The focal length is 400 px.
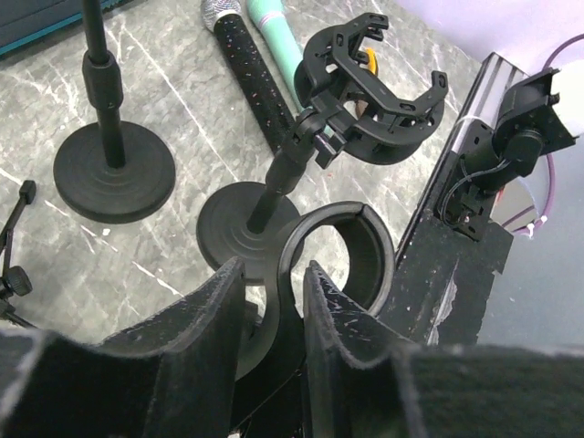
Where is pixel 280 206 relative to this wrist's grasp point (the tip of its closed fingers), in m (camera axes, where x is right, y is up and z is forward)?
(-0.005, 0.031, 0.263)

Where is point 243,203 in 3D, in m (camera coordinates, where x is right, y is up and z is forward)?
(-0.049, 0.016, 0.400)

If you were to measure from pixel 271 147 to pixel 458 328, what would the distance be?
29.0cm

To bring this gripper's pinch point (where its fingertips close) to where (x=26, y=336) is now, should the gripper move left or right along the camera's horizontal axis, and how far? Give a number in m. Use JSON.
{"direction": "left", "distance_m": 0.017}

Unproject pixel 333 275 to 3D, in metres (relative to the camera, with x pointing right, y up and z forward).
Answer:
(0.044, -0.059, 0.416)

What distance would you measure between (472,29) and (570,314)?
1.584 ft

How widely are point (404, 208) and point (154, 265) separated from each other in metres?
0.297

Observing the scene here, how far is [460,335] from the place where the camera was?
428 mm

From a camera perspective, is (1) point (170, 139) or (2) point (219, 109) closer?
(1) point (170, 139)

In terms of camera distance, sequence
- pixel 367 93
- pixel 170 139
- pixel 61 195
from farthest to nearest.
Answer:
pixel 170 139, pixel 61 195, pixel 367 93

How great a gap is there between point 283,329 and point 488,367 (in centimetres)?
10.9

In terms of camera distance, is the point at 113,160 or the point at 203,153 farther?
the point at 203,153

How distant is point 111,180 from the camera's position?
0.365m

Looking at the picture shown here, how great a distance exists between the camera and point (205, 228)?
1.252 ft

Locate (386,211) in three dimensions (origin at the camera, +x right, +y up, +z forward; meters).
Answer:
(0.113, 0.009, 0.473)

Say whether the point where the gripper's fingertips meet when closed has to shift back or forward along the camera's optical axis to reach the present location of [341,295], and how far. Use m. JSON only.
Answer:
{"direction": "back", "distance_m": 0.043}

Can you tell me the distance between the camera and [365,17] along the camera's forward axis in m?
0.269

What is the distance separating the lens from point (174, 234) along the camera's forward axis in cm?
38.2

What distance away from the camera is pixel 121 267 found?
35.4cm

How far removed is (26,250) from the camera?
13.20 inches

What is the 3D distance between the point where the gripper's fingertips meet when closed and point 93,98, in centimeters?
21.6

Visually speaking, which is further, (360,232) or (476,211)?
(476,211)

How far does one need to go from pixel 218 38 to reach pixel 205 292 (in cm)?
44.9

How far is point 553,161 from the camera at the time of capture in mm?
602

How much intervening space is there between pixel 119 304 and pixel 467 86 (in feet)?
1.947

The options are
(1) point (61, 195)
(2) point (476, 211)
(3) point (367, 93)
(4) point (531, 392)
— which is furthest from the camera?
(2) point (476, 211)

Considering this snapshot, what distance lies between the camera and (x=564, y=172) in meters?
0.610
